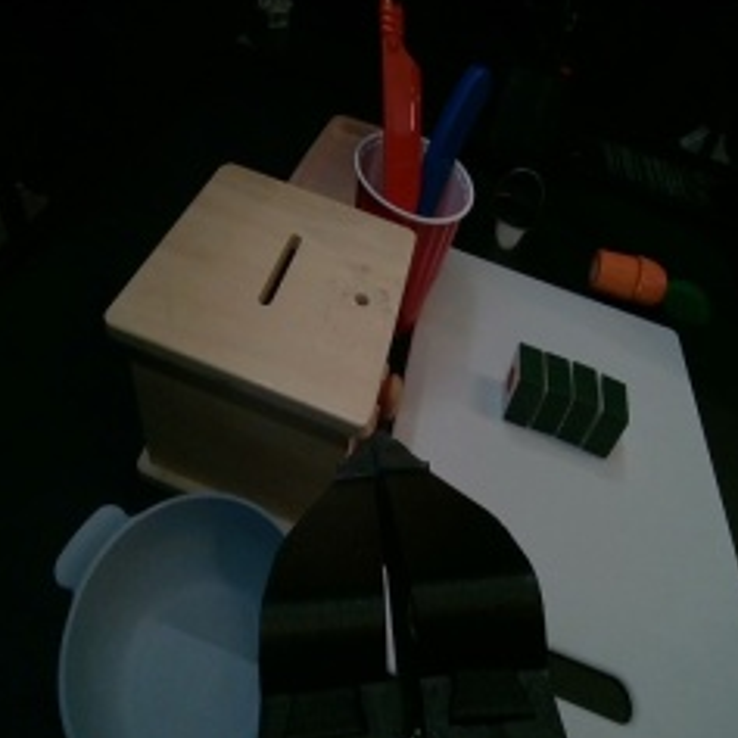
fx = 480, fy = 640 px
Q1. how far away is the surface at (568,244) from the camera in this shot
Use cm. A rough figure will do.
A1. 60 centimeters

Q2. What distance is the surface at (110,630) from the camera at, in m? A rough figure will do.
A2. 0.24 meters

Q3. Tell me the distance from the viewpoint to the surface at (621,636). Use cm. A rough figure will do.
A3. 31 centimeters

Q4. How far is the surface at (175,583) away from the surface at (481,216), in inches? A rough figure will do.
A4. 19 inches

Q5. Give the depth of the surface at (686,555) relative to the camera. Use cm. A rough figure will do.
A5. 36 centimeters

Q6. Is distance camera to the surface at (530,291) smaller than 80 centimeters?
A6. yes

